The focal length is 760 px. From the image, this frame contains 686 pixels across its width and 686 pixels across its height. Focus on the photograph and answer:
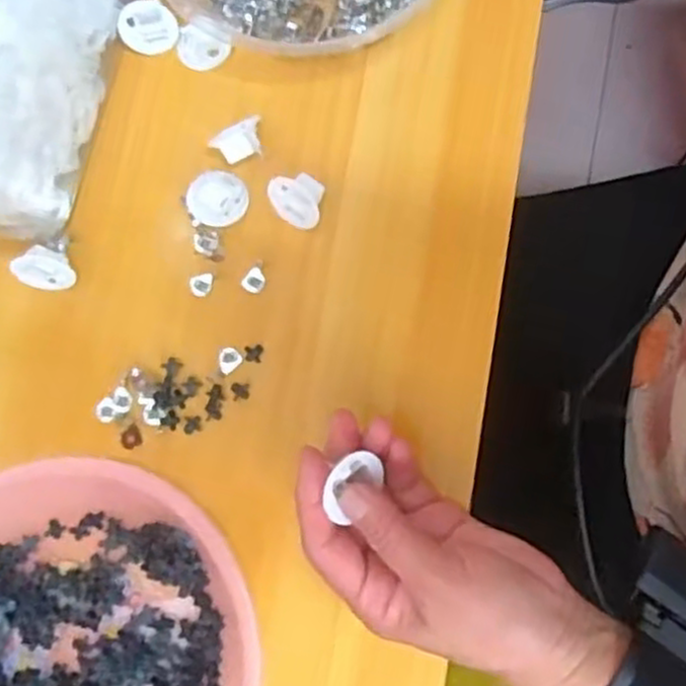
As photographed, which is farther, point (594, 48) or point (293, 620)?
point (594, 48)

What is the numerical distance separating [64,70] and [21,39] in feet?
0.08

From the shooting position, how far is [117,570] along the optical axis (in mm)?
430

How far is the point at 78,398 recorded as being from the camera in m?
0.44

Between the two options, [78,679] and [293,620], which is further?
[293,620]

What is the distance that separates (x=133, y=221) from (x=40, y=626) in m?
0.22

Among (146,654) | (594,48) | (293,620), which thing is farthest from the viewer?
(594,48)

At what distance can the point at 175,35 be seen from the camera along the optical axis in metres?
0.44

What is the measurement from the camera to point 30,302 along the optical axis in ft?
1.48

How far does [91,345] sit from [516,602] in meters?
0.26

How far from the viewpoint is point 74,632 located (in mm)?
432

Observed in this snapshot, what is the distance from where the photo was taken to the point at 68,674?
430mm

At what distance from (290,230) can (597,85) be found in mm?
601

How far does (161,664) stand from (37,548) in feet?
0.29

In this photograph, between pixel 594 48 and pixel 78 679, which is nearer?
pixel 78 679

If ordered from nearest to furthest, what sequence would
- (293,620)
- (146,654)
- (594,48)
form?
1. (146,654)
2. (293,620)
3. (594,48)

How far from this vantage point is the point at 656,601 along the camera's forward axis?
1.160 ft

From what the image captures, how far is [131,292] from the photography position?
442mm

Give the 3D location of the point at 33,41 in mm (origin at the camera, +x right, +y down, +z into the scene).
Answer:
(-161, -161, 398)

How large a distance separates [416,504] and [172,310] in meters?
0.17

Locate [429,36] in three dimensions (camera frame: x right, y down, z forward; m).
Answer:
(0.048, -0.169, 0.393)

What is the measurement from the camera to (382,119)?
40.5 centimetres

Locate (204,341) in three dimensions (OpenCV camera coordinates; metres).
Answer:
(-0.074, -0.004, 0.430)
